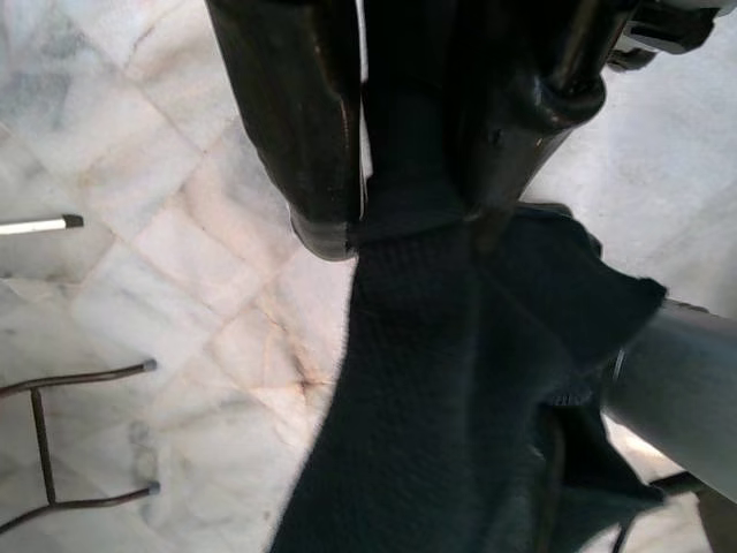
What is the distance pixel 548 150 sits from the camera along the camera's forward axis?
6.7 centimetres

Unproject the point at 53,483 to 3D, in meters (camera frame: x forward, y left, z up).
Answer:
(0.892, 0.616, -0.407)

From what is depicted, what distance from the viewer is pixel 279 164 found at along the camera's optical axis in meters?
0.07

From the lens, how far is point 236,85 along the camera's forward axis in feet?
0.20

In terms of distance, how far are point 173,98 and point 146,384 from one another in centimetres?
52.2

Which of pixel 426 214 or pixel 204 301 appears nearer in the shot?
pixel 426 214

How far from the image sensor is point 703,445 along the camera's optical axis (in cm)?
22.8

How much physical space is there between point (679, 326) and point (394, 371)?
256 mm

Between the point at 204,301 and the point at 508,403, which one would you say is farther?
the point at 204,301

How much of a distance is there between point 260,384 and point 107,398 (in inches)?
11.75

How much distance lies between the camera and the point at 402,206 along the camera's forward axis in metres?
0.07

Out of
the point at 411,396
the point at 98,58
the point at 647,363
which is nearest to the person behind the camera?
the point at 411,396

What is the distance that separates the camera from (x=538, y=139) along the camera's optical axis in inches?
2.56

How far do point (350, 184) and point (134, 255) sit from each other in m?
0.85

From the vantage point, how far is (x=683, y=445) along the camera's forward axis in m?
0.24

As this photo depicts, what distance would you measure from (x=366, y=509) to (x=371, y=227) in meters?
0.04

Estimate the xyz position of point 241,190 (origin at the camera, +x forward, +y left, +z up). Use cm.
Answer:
(78.5, 22.1, 13.7)

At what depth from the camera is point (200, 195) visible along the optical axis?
0.79m

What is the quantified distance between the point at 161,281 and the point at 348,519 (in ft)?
2.80

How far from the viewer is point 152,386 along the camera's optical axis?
0.88m

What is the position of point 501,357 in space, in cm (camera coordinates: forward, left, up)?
(8.9, -2.5, -1.6)

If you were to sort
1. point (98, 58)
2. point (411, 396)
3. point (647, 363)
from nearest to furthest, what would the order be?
point (411, 396)
point (647, 363)
point (98, 58)

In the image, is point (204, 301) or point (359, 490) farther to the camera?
point (204, 301)
